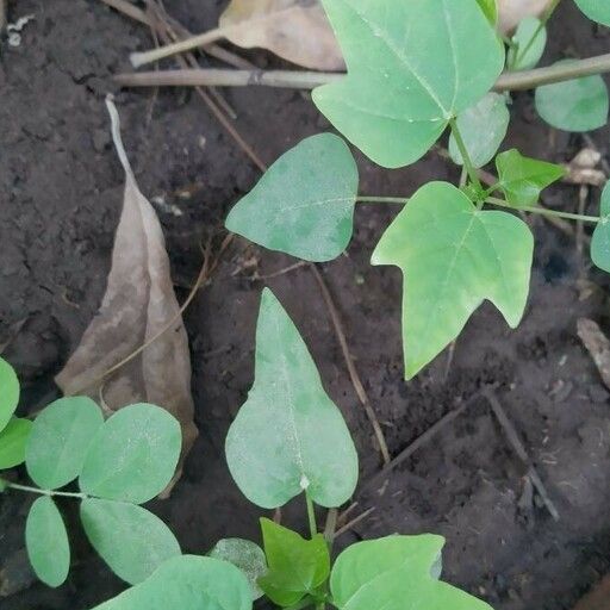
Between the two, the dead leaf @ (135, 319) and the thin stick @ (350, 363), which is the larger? The dead leaf is larger.
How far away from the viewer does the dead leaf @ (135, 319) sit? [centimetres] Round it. About 39 cm.
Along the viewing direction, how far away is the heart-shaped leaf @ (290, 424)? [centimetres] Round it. 33 cm, roughly.
